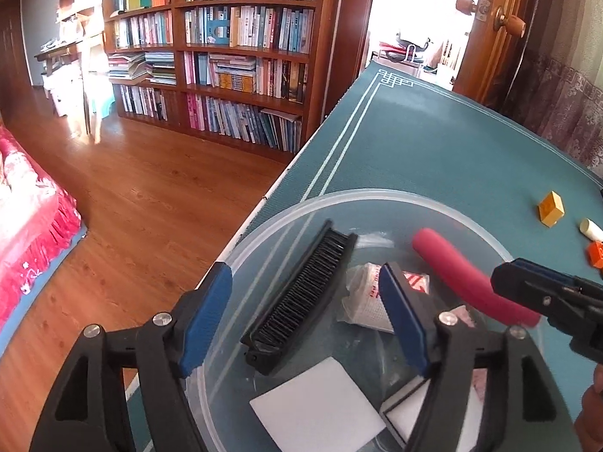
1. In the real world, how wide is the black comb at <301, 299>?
2.7 cm
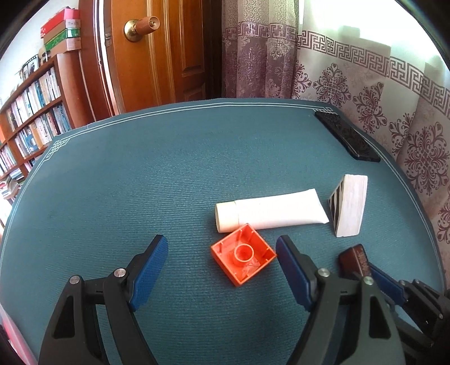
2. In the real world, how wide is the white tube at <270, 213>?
2.5 cm
